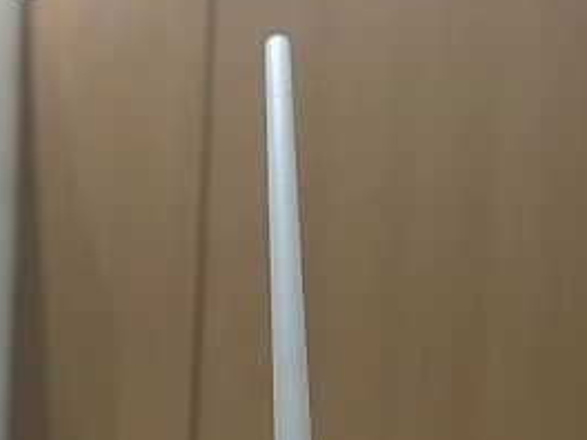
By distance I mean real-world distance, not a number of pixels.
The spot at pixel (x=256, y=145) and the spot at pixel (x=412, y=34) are one hundred forty-nine millimetres apart.
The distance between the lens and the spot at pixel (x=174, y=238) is seven hundred ten millimetres.
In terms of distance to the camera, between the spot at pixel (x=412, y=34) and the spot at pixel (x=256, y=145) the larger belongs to the spot at pixel (x=256, y=145).
